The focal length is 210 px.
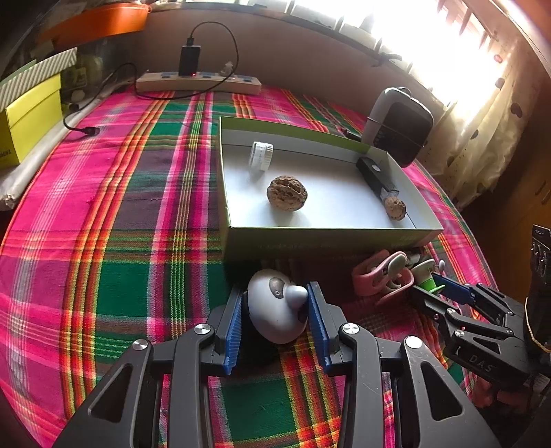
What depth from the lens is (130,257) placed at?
11.5 cm

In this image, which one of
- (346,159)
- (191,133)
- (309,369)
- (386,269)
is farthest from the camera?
(346,159)

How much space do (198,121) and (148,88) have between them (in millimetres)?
192

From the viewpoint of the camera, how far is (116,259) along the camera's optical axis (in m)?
0.111

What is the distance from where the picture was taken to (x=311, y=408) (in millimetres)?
92

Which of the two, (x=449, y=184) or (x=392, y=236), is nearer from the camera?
(x=392, y=236)

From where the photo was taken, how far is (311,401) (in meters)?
0.095

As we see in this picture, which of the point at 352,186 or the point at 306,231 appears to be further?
the point at 352,186

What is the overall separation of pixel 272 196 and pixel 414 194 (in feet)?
0.642

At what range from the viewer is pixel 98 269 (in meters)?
0.102

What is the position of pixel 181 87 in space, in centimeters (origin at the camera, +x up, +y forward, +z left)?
(27.6, 29.9, 17.6)

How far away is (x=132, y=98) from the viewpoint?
253mm

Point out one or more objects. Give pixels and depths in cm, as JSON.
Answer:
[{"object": "plaid tablecloth", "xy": [103, 207], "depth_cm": 12.8}, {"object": "white round cap", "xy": [261, 155], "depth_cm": 18.1}, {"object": "smaller walnut", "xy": [395, 207], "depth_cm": 20.5}, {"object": "white egg-shaped gadget", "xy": [275, 306], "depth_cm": 10.1}, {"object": "large walnut", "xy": [286, 193], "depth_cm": 15.6}, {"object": "green-sided box", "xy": [310, 237], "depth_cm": 12.9}]

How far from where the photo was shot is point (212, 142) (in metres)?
0.210

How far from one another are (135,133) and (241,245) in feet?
0.670

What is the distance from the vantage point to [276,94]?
1.320ft

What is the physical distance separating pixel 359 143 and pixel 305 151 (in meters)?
0.077

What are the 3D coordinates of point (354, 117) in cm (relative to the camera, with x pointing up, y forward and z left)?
(31.5, 48.1, -21.2)
